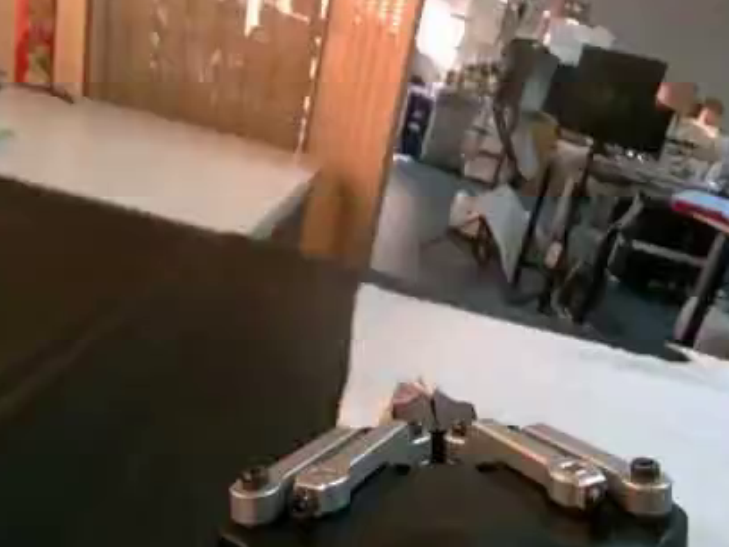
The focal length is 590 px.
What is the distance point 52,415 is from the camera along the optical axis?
0.34 meters

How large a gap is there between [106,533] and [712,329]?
120.02 inches

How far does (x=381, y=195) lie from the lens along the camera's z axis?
1085mm

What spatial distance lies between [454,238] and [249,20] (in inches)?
115.08

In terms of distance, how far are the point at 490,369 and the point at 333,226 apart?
741mm

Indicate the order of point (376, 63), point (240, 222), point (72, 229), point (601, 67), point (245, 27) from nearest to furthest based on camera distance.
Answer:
point (72, 229)
point (240, 222)
point (376, 63)
point (245, 27)
point (601, 67)

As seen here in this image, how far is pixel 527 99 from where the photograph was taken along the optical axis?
307.3 centimetres

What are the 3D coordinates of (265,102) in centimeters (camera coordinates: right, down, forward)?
(-22.2, -38.7, 135.1)

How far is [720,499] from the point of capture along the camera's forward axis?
1.296 feet

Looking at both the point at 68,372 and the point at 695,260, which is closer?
the point at 68,372

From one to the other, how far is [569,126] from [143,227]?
2.08 m

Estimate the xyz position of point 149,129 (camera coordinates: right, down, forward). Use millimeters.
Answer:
(-393, -265, 1108)

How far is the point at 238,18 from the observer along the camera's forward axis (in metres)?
1.31

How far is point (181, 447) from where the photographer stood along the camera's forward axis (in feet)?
1.12

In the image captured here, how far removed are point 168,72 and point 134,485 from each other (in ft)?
4.04

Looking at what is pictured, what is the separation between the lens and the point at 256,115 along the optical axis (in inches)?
53.56

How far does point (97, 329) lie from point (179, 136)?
2.492ft

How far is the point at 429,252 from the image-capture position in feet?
12.07

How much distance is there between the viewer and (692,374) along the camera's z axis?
0.58 meters

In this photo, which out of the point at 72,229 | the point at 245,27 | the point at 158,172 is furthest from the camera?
the point at 245,27

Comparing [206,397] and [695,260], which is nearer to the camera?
[206,397]

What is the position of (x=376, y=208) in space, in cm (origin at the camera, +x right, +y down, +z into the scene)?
(2.4, -12.0, 108.8)

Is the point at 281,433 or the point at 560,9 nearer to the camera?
the point at 281,433
